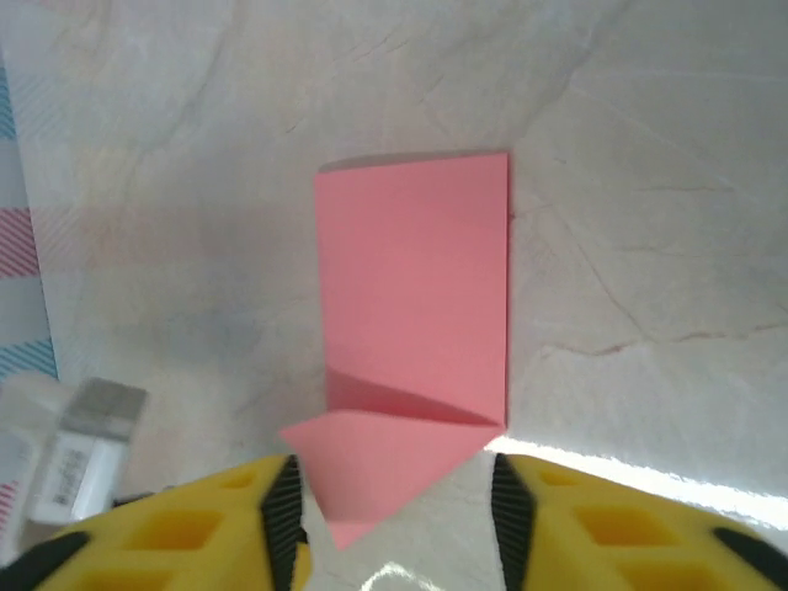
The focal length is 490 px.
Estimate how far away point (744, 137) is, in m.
0.120
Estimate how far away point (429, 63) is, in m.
0.178
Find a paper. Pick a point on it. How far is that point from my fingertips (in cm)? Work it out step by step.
Where the fingertips would meet: pixel (395, 479), depth ≈ 9.3 cm
Paper: pixel (414, 237), depth ≈ 19.4 cm
Forward = object depth - fingertip depth = 19.4 - 9.3 = 10.1 cm
Right of the fingertips ≈ 0.9 cm
Down from the fingertips ≈ -5.9 cm
Total distance = √(forward² + right² + down²) = √(10.1² + 0.9² + (-5.9)²) = 11.7 cm
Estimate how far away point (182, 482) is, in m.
0.387
